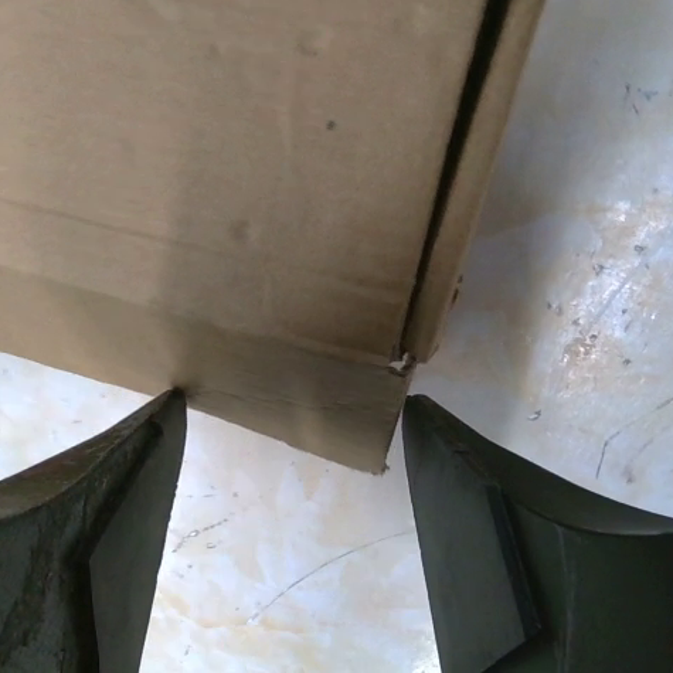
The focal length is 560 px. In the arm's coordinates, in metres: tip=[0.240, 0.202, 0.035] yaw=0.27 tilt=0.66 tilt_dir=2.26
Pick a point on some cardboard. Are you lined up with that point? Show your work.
Cardboard: pixel (148, 191)
Spot straight below the gripper: (315, 379)
Offset right in the image ≈ -0.019 m
Offset up in the image ≈ 0.057 m
Image right, in the arm's axes = (cos(yaw), sin(yaw)) = (cos(0.27), sin(0.27)) = (0.964, 0.267)
Image up, in the arm's axes = (-sin(yaw), cos(yaw)) = (-0.267, 0.964)
Move = offset right * image right + offset up * image up = -0.019 * (0.964, 0.267) + 0.057 * (-0.267, 0.964) = (-0.034, 0.050) m
New position = tip + move = (0.240, 0.202) + (-0.034, 0.050) = (0.206, 0.252) m
Length of the move = sqrt((-0.034)^2 + 0.050^2) = 0.060 m
Lined up (within 0.02 m)? 0.060 >= 0.02, so no
